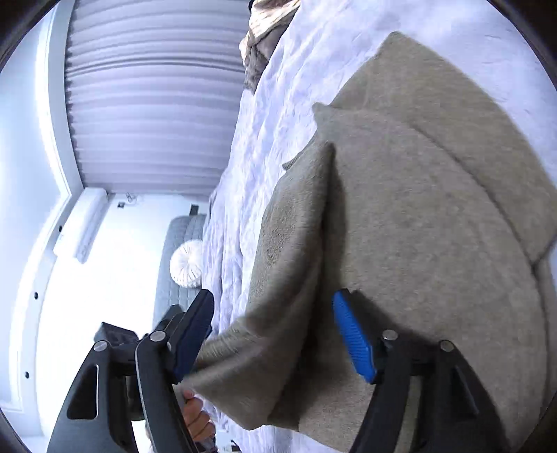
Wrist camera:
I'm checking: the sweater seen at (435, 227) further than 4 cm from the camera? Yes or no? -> yes
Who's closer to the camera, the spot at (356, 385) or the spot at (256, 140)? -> spot at (356, 385)
